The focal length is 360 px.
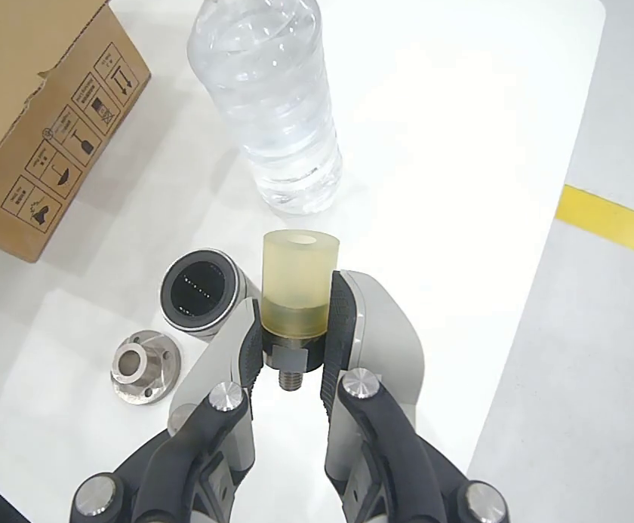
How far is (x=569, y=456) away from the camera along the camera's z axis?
69.0 cm

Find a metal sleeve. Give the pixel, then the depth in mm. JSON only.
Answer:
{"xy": [201, 290], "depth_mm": 222}

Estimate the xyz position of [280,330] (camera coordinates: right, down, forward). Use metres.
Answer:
(-0.011, 0.023, 0.112)

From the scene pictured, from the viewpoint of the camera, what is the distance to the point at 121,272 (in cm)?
30.2

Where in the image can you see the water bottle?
[276, 83]

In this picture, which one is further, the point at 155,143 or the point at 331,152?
the point at 155,143

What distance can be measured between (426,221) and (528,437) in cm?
65.9

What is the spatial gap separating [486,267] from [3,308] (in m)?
0.409

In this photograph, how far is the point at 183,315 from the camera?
7.92 inches

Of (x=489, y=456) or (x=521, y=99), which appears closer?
(x=521, y=99)

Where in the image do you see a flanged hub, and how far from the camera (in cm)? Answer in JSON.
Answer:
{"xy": [143, 369], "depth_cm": 23.9}

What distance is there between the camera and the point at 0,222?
0.276 m

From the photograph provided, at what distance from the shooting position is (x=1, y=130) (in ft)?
0.582

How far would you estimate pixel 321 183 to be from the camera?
0.268m

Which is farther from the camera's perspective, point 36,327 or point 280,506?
point 36,327

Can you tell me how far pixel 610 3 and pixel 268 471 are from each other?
1700 millimetres

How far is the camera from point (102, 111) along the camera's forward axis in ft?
1.129

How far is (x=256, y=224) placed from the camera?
29.8 centimetres

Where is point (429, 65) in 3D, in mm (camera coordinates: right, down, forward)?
(99, -170, 331)

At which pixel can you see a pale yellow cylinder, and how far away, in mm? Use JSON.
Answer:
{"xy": [296, 281], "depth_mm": 107}

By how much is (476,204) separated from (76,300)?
1.091 ft
